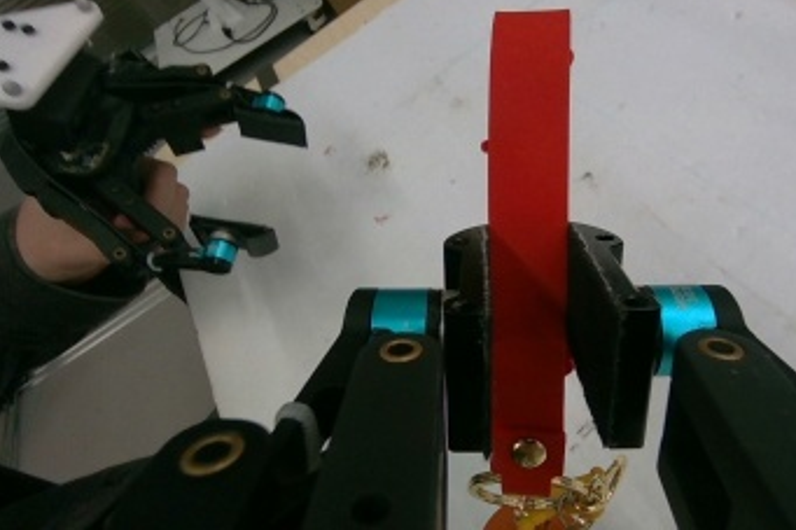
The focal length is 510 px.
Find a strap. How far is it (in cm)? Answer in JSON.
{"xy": [531, 180], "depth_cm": 9.7}
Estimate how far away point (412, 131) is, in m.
0.377
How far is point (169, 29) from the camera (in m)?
2.005
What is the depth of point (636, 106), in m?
0.318
